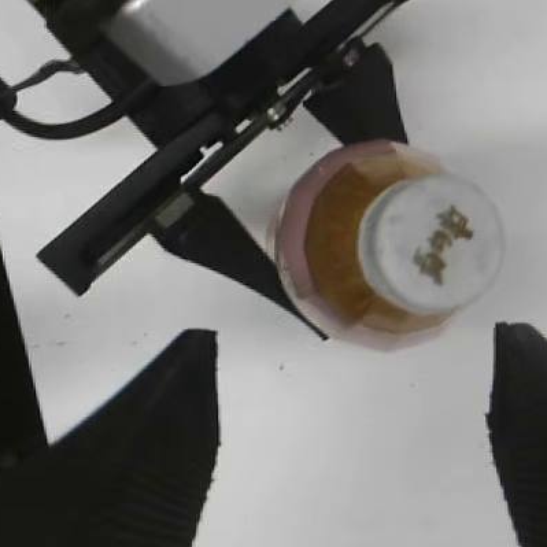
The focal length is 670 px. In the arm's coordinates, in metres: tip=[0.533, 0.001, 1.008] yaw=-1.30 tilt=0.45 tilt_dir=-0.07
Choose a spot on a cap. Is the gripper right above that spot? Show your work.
Cap: at (432, 243)
Spot straight below the gripper: (317, 327)
Gap right in the image: about 0.018 m
Gap up in the image: about 0.024 m
Image right, in the arm's axes = (cos(yaw), sin(yaw)) = (cos(-1.30), sin(-1.30)) = (0.267, -0.964)
Image up, in the arm's axes = (-sin(yaw), cos(yaw)) = (0.964, 0.267)
Move = gap right * image right + gap up * image up = 0.018 * (0.267, -0.964) + 0.024 * (0.964, 0.267) = (0.028, -0.011) m
Goal = tip + move = (0.533, 0.001) + (0.028, -0.011) = (0.561, -0.010) m
Distance to move = sqrt(0.028^2 + (-0.011)^2) = 0.030 m
Lined up (within 0.02 m)? 0.030 >= 0.02, so no
